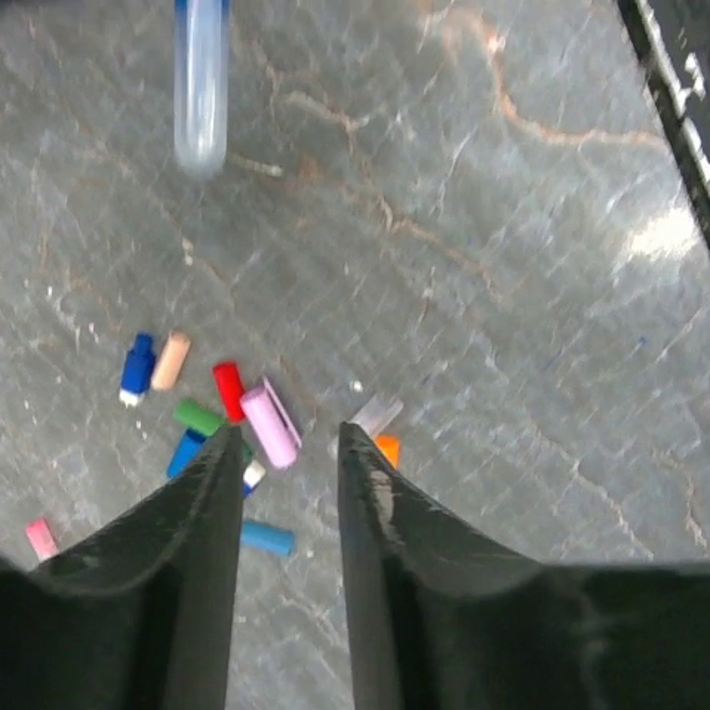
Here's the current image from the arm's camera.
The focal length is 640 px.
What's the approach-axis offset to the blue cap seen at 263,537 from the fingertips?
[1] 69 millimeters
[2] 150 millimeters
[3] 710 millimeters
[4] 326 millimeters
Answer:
1
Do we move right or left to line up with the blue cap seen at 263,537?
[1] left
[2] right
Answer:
1
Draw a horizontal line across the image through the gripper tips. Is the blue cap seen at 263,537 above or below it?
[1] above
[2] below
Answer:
2
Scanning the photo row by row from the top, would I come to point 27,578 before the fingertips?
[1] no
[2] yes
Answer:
1
